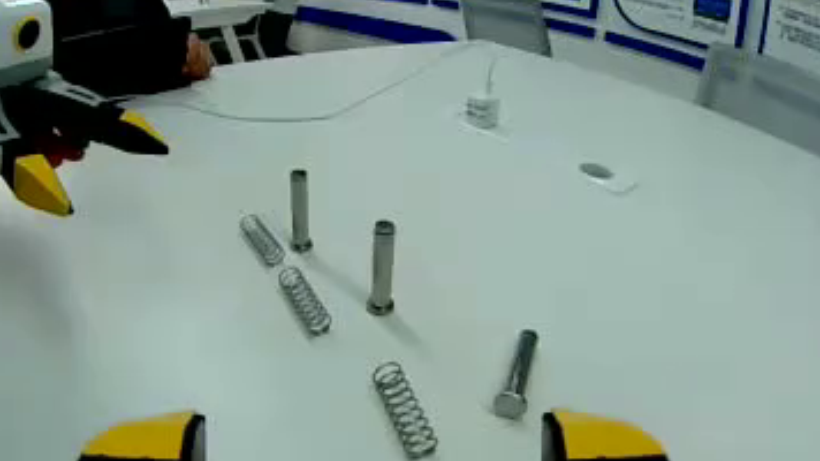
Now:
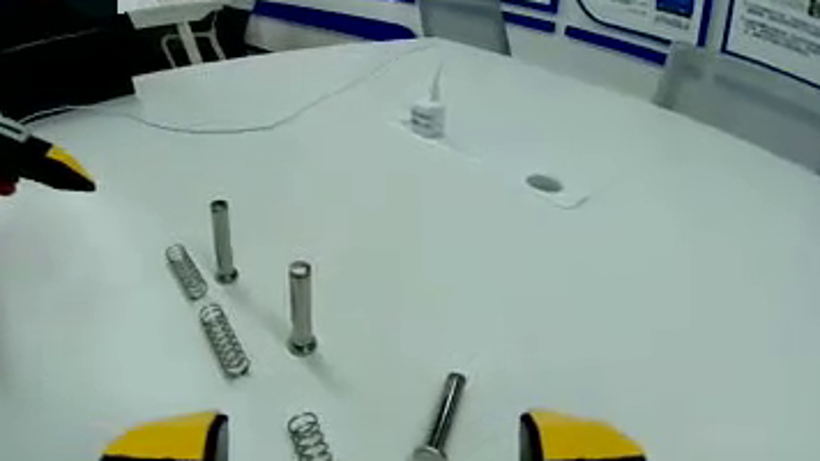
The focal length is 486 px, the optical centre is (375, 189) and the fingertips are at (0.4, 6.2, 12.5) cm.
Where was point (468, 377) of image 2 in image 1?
[539, 334]
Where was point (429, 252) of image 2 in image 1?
[493, 227]
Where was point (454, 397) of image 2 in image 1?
[528, 352]
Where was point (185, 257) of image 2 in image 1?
[260, 226]
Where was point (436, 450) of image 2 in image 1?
[518, 396]
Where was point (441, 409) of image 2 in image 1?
[515, 362]
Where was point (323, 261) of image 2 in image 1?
[404, 224]
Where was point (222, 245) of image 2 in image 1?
[299, 215]
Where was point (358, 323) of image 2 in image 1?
[432, 288]
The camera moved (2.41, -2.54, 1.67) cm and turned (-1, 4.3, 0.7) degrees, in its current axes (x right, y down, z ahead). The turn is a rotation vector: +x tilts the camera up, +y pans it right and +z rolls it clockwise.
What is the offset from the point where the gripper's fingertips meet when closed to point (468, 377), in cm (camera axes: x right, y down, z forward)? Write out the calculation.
Same point in image 1: (539, 334)
Lens distortion: small
Without the rotation = (539, 334) rotated by (1, -4.3, -0.7) degrees = (500, 320)
Parallax in y = 320 − 377 = -57 px
Pixels from centre = 320 − 189 = 131 px
Depth = (focal length × move down − pixels from centre × move ahead) / parallax = (486 × (-2.54) − 131 × 1.67) / (-57) = (-1234.44 − 218.77) / (-57) = -1453.21 / (-57) = 25.5 cm
Right of the camera ≈ 5.2 cm
Down from the camera ≈ 10.5 cm
From the fingertips = (right, down, depth) − fingertips = (5.2, 10.5, 25.5) − (0.4, 6.2, 12.5) = (4.8, 4.3, 13.0) cm
Would the fingertips close on that exact spot? no
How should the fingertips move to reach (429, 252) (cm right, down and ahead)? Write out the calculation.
Same point in image 1: (493, 227)
Lens distortion: small
Without the rotation = (493, 227) rotated by (1, -4.3, -0.7) degrees = (455, 217)
Parallax in y = 217 − 252 = -35 px
Pixels from centre = 217 − 189 = 28 px
Depth = (focal length × move down − pixels from centre × move ahead) / parallax = (486 × (-2.54) − 28 × 1.67) / (-35) = (-1234.44 − 46.76) / (-35) = -1281.2 / (-35) = 36.6 cm
Right of the camera = (x − centre x) × depth / focal length = (429 − 375) × 36.6 / 486 = 4.1 cm
Down from the camera = (y − centre y) × depth / focal length = (252 − 189) × 36.6 / 486 = 4.7 cm
From the fingertips = (right, down, depth) − fingertips = (4.1, 4.7, 36.6) − (0.4, 6.2, 12.5) = (3.7, -1.5, 24.1) cm
Would the fingertips close on that exact spot? no
